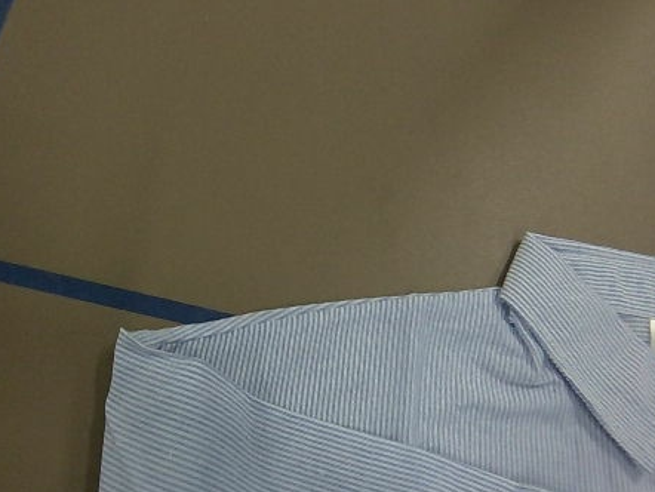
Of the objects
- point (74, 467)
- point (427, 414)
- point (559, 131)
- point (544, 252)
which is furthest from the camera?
point (559, 131)

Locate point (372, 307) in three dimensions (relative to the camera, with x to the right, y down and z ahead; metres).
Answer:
(0.022, 0.030, 0.337)

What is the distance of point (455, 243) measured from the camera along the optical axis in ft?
1.204

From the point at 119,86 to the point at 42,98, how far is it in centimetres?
3.9

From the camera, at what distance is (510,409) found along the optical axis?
0.335m

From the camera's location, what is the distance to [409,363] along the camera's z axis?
33.0cm

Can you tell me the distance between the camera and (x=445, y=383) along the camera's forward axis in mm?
334

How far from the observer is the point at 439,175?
380mm

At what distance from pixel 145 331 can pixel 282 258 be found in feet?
0.248

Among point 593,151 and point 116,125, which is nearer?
point 116,125

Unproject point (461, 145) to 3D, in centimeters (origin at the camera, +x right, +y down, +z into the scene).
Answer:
(7.4, -5.5, 39.1)

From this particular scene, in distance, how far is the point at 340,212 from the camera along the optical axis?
0.357m

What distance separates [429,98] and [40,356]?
0.814 feet

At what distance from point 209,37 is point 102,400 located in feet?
0.660

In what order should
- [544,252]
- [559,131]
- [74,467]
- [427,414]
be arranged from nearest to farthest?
[74,467] < [427,414] < [544,252] < [559,131]

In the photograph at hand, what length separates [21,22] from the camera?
35.4 centimetres

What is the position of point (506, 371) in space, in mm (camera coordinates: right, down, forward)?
(87, 61, 342)

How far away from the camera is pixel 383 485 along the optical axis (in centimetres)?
30.5

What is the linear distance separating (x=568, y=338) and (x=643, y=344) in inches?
1.74

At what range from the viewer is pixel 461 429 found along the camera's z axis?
12.93 inches

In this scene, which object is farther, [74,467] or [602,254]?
[602,254]

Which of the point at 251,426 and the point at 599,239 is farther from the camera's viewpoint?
the point at 599,239

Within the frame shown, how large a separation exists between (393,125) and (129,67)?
0.145m
